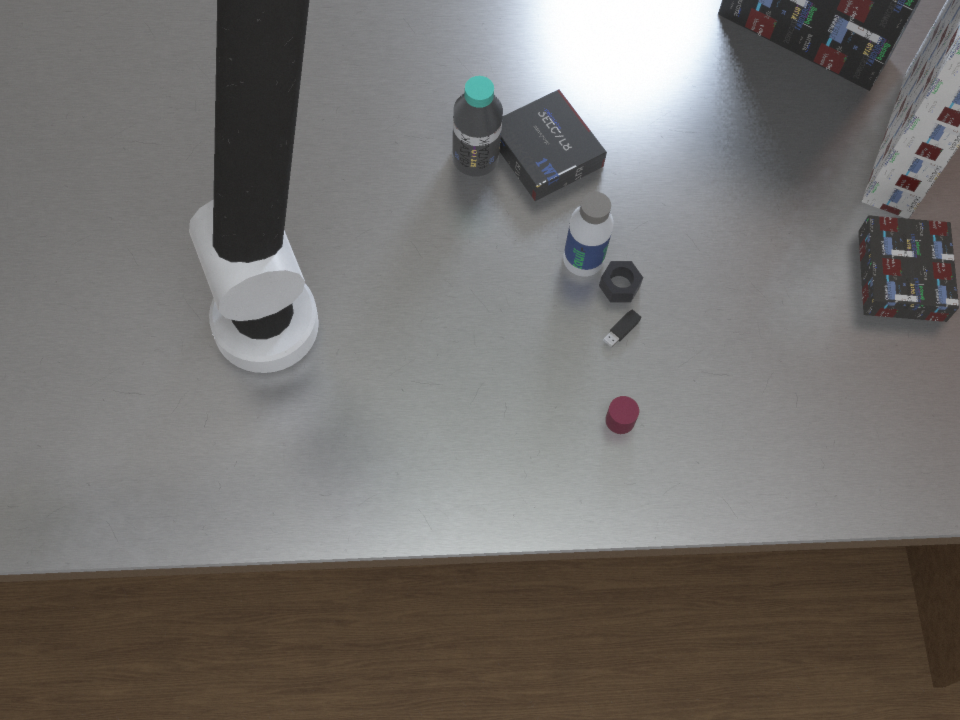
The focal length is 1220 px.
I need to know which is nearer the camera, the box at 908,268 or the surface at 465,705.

box at 908,268

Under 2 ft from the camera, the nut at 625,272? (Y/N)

N.

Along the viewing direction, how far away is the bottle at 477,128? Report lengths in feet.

4.1

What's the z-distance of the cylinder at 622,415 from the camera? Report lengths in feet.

3.9

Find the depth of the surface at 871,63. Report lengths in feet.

4.5

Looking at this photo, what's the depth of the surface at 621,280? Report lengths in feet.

4.3

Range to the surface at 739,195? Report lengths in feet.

4.4

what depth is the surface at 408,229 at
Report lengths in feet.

4.3

